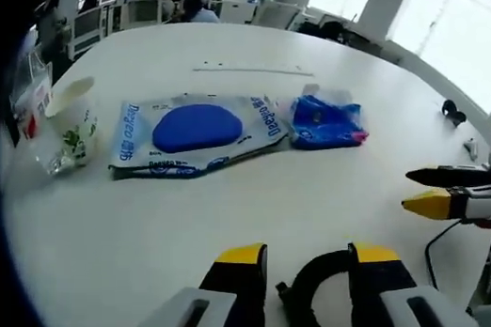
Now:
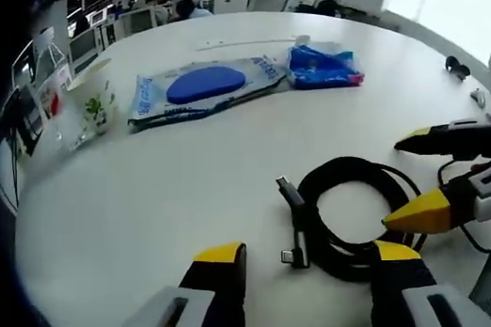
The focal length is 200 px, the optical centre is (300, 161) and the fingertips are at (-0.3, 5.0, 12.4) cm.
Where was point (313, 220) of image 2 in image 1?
[308, 319]
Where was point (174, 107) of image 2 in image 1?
[160, 159]
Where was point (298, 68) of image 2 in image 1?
[302, 121]
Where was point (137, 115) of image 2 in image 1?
[119, 160]
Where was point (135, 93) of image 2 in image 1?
[118, 126]
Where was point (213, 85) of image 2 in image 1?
[206, 132]
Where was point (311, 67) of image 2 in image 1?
[315, 120]
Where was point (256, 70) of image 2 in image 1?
[255, 117]
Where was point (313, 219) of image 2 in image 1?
[308, 317]
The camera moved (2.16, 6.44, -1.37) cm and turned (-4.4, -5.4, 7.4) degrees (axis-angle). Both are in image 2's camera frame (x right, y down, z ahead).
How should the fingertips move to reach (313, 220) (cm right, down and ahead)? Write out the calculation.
In image 1: (308, 319)
Lens distortion: too large to triangulate
Depth by eye ~ 13.1 cm
Right of the camera = (x - centre x) * depth / focal length = (313 - 300) * 13.1 / 200 = 0.9 cm
Down from the camera = (y - centre y) * depth / focal length = (220 - 161) * 13.1 / 200 = 3.9 cm
Offset = (right, down, depth) - fingertips = (0.9, 3.9, 13.1) - (-0.3, 5.0, 12.4) = (1.2, -1.1, 0.7) cm
If I closed now, would that point be between the fingertips? maybe
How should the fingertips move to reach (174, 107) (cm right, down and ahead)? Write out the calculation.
In image 1: (160, 159)
Lens distortion: too large to triangulate
Depth by eye ~ 19.4 cm
Right of the camera ~ -14.7 cm
Down from the camera ~ -6.3 cm
Offset = (right, down, depth) - fingertips = (-14.7, -6.3, 19.4) - (-0.3, 5.0, 12.4) = (-14.4, -11.3, 7.0) cm
If I closed now, would that point be between the fingertips? no
